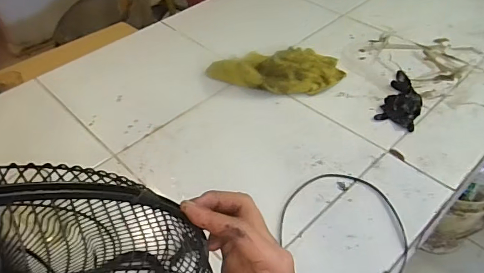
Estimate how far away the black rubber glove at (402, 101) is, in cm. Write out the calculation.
Edge pixels: (401, 70), (377, 120)
Physical size ≈ 12.8 cm
Size in pixels = √((401 - 377)² + (120 - 70)²) = 55 px
Focal length ≈ 410 px
Distance from the camera = focal length · physical size / size in pixels = 410 · 12.8 / 55 = 95.4 cm
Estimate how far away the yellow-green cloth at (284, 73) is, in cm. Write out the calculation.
Edge pixels: (206, 69), (345, 73)
Physical size ≈ 34.8 cm
Size in pixels = √((345 - 206)² + (73 - 69)²) = 139 px
Distance from the camera = focal length · physical size / size in pixels = 410 · 34.8 / 139 = 102.6 cm
